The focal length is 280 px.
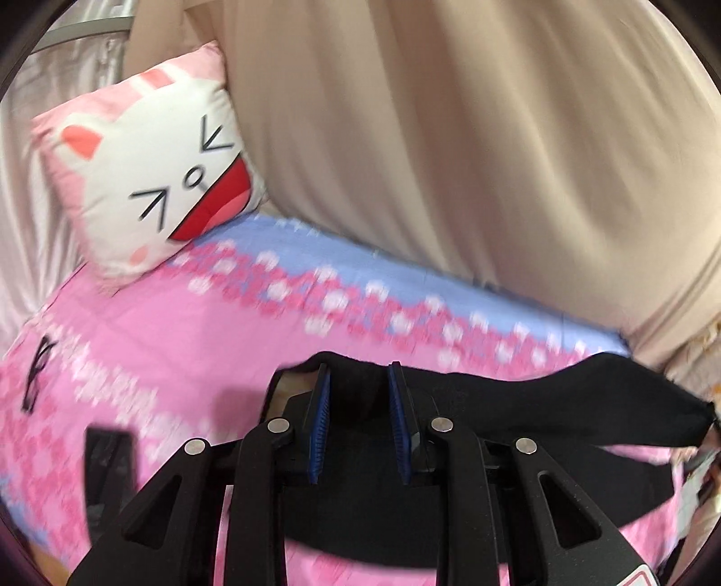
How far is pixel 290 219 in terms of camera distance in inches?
20.96

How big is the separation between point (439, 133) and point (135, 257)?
1.551 feet

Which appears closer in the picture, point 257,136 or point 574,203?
point 574,203

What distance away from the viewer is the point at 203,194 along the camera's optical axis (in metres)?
0.365

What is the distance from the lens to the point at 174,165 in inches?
11.84

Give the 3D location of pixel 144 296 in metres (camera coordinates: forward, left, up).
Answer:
(0.330, 0.330, 0.009)

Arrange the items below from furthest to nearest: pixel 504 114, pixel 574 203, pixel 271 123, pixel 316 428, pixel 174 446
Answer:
1. pixel 271 123
2. pixel 574 203
3. pixel 504 114
4. pixel 174 446
5. pixel 316 428

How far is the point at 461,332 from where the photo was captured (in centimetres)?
43.9

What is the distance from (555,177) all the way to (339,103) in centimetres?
31.0

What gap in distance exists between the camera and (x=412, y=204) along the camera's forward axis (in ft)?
1.380

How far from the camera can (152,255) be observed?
0.343 meters

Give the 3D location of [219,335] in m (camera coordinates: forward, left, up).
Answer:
(0.326, 0.184, -0.042)

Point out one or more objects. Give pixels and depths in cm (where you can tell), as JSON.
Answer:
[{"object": "black pants", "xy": [540, 405]}, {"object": "whole cat-face pillow", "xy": [152, 180], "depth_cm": 28.3}, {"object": "pink rose bedsheet", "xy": [180, 333], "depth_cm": 30.9}]

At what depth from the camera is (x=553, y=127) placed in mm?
232

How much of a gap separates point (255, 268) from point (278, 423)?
0.390 m

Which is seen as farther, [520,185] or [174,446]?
[520,185]

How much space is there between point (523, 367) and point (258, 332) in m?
0.425

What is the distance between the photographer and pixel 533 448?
6.3 centimetres
